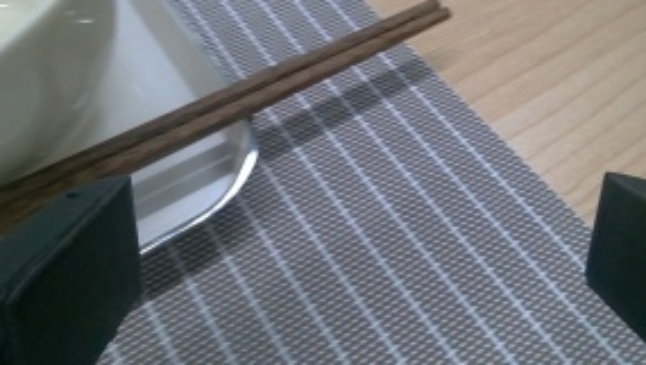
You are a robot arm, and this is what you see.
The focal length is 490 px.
the point at <311, 157> depth value: 166 mm
the point at <121, 143> distance from viewpoint: 137 mm
the point at <422, 279>-the point at <14, 191> closer to camera: the point at <14, 191>
the point at <479, 75> → the point at <311, 157> length: 75 mm
